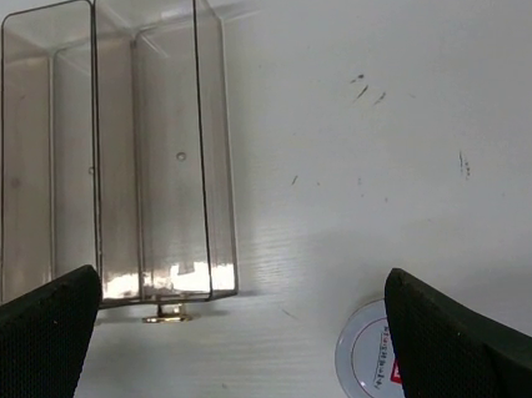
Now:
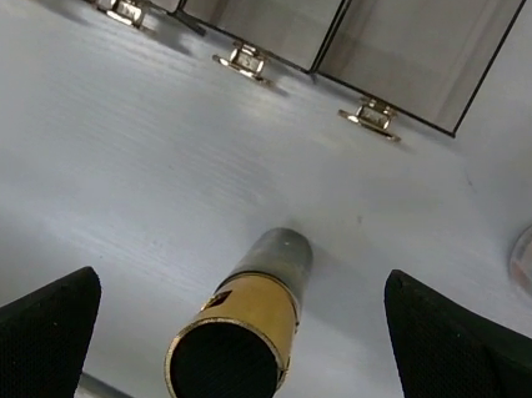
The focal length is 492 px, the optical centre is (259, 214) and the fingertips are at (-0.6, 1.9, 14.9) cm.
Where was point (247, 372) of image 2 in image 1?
out of view
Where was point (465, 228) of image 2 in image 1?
[301, 351]
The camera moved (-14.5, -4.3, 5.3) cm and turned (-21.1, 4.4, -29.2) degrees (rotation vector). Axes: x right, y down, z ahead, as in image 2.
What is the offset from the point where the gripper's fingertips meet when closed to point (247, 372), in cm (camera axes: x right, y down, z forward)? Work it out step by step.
In image 1: out of view, so can't triangulate
Estimated depth ≈ 16.9 cm
Right of the camera = (x - centre x) * depth / focal length = (247 - 259) * 16.9 / 492 = -0.4 cm
Down from the camera = (y - centre y) * depth / focal length = (372 - 214) * 16.9 / 492 = 5.4 cm
From the fingertips = (right, down, depth) - fingertips = (-0.4, 5.4, 16.9) - (-0.6, 1.9, 14.9) = (0.2, 3.5, 2.0) cm
If I closed now, would that point be between the fingertips? no
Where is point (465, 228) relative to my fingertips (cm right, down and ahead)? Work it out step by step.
In image 1: (301, 351)
Lens distortion: small
Without the rotation = (301, 351) rotated by (21.1, -4.4, 29.2) degrees = (239, 167)
Shift in x = 239 - 465 = -226 px
Pixels from centre = 239 - 259 = -20 px
Depth = (focal length * move right - pixels from centre * move ahead) / shift = (492 * (-14.5) - (-20) * 5.3) / (-226) = (-7134 - (-106)) / (-226) = -7028 / (-226) = 31.1 cm
Right of the camera = (x - centre x) * depth / focal length = (465 - 259) * 31.1 / 492 = 13.0 cm
Down from the camera = (y - centre y) * depth / focal length = (228 - 214) * 31.1 / 492 = 0.9 cm
From the fingertips = (right, down, depth) - fingertips = (13.0, 0.9, 31.1) - (-0.6, 1.9, 14.9) = (13.6, -1.0, 16.2) cm
If I closed now, would that point be between the fingertips? no
